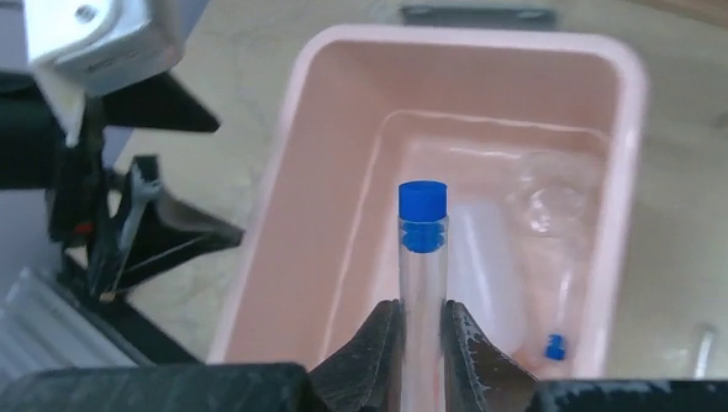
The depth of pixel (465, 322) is 12 cm.
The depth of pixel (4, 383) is 60 cm.
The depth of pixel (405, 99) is 41 cm.
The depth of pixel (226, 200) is 54 cm.
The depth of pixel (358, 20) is 52 cm.
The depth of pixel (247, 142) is 55 cm.
